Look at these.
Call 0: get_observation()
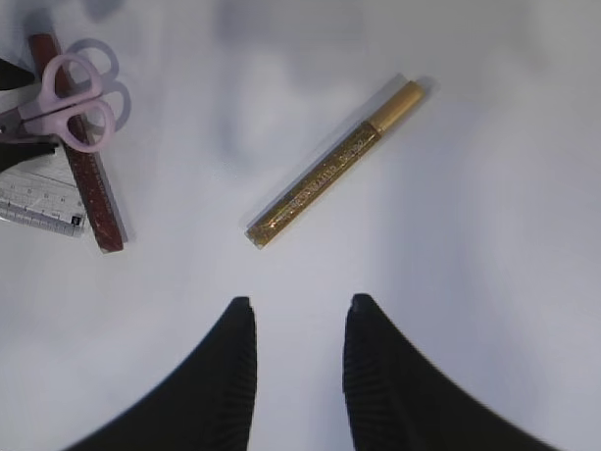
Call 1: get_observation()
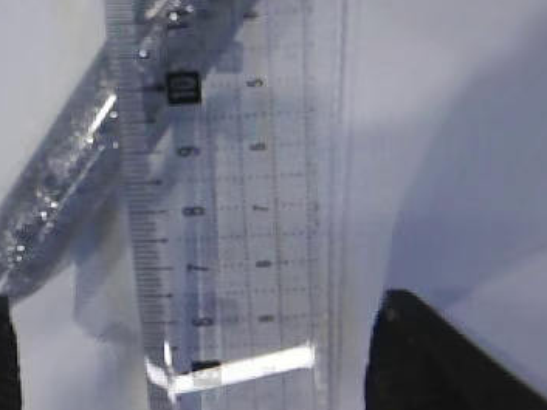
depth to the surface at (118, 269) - 14 cm.
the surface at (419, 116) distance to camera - 12 cm.
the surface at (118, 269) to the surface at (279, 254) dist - 3 cm.
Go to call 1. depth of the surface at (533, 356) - 13 cm.
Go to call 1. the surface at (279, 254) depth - 13 cm.
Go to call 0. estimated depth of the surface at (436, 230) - 29 cm.
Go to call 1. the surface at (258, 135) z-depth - 12 cm.
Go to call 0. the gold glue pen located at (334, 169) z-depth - 27 cm.
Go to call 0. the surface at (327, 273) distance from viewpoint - 30 cm.
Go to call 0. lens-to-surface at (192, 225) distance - 30 cm.
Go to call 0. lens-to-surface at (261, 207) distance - 29 cm.
